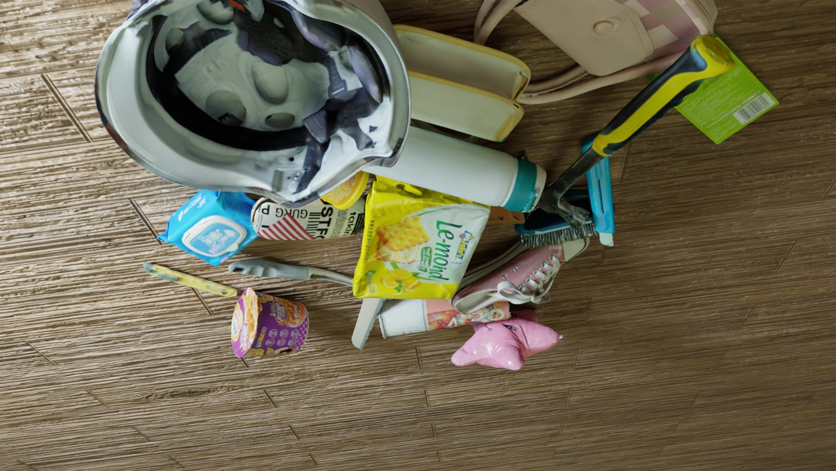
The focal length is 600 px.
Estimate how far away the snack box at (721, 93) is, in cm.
72.0
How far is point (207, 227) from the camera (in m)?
0.789
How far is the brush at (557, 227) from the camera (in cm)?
86.1
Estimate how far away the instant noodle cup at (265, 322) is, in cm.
98.0
